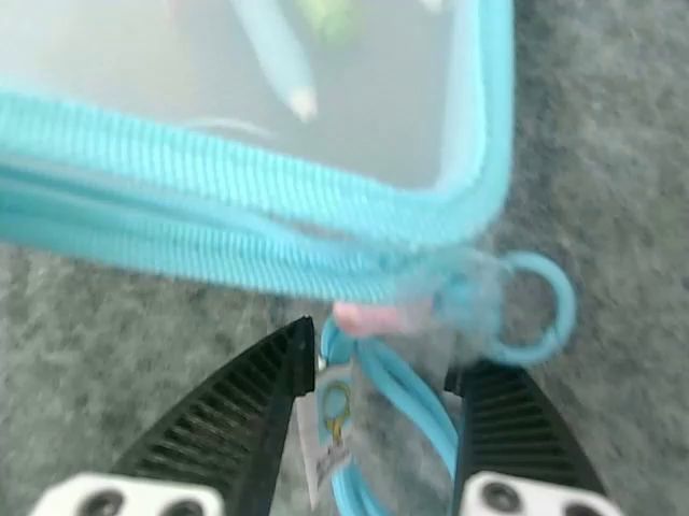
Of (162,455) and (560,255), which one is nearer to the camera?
(162,455)

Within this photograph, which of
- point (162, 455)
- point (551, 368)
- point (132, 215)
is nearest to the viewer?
point (162, 455)

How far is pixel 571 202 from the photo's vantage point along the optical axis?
16.2 cm

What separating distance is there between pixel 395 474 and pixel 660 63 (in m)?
0.17

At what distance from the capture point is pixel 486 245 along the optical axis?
0.535 ft

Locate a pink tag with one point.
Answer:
(371,314)

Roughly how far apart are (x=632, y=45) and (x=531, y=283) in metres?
0.09

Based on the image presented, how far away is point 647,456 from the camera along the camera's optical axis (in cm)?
15.0

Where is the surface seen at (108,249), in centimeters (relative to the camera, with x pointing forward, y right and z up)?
(11.5, -5.8, 0.2)

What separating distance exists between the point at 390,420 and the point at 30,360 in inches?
5.12

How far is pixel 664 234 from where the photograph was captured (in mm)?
157

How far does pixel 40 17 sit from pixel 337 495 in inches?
8.25

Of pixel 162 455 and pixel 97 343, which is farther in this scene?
pixel 97 343

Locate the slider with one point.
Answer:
(465, 288)

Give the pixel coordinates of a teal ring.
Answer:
(535, 306)

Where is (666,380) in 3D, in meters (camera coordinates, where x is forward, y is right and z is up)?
(0.152, 0.097, -0.038)

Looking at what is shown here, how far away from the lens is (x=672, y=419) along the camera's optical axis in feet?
0.49

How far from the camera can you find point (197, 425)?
0.290 feet

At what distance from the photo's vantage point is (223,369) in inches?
4.09

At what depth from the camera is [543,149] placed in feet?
0.55
